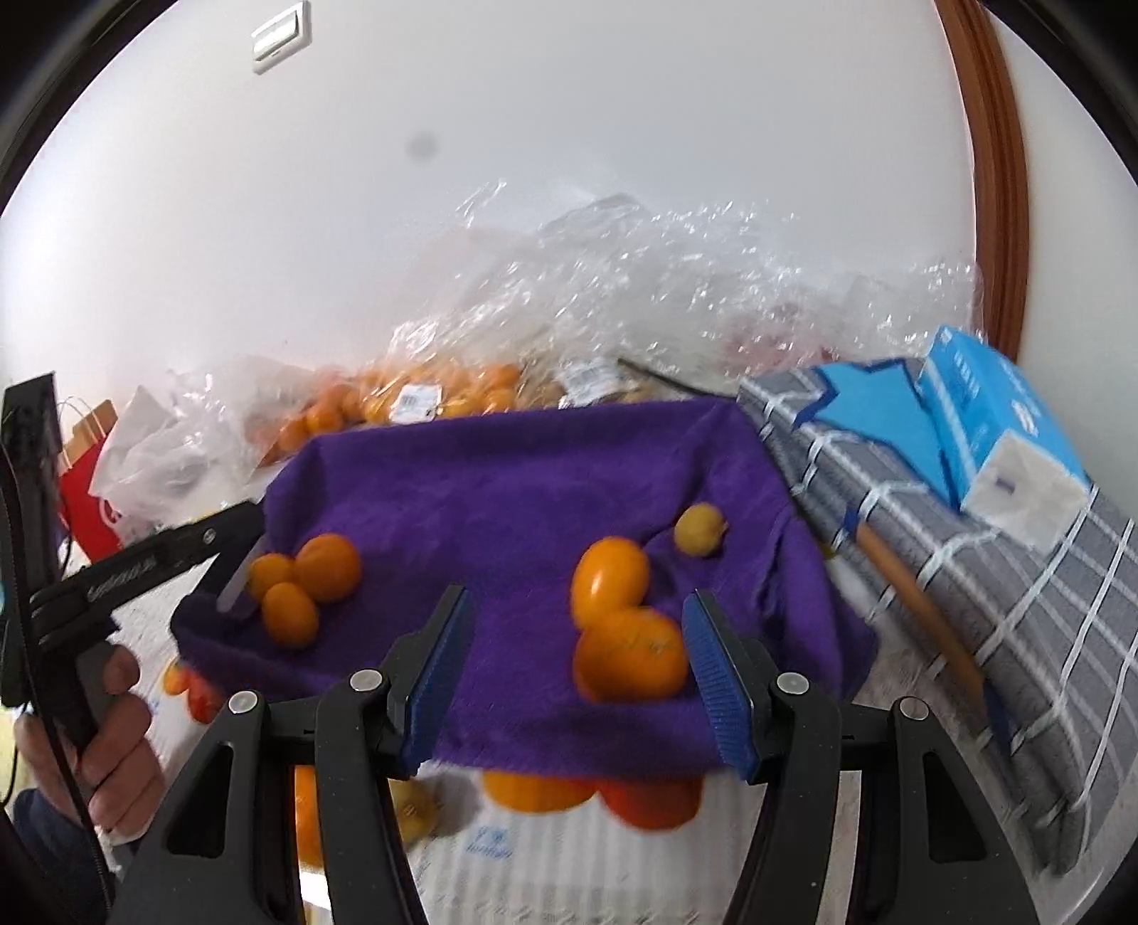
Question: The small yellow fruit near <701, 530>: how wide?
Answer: ~3cm

